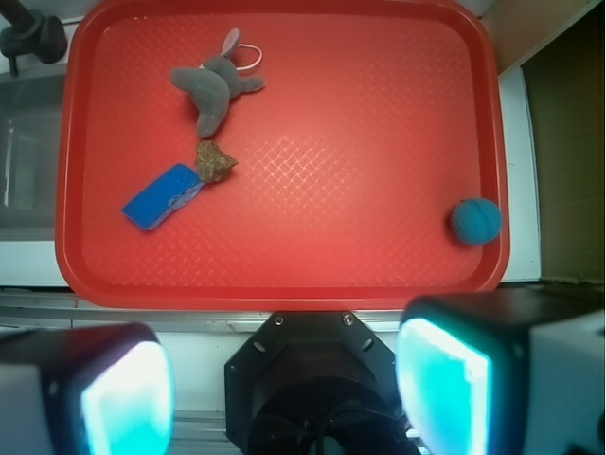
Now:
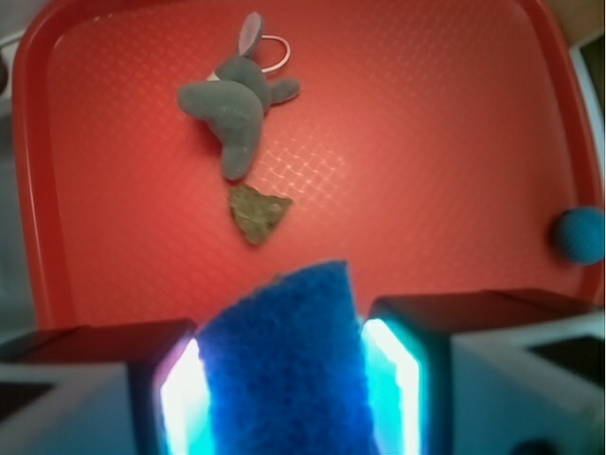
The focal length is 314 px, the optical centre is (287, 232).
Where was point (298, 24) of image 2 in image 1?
[273, 39]
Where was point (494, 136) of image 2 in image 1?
[410, 138]
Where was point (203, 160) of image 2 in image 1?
[188, 124]
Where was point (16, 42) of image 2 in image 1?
[76, 23]
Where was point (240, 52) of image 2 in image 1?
[222, 53]
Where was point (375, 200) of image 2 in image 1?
[306, 170]
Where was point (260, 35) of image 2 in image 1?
[238, 44]
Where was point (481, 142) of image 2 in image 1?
[398, 141]
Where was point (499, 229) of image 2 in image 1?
[403, 209]
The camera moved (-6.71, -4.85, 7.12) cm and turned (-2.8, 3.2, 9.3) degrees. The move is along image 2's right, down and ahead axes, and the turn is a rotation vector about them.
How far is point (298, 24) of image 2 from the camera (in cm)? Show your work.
Match in image 1: (273, 39)
Lens distortion: too large to triangulate
Estimated depth ≈ 20.5 cm
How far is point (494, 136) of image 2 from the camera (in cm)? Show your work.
Match in image 1: (410, 138)
Lens distortion: too large to triangulate
Estimated depth ≈ 21.5 cm
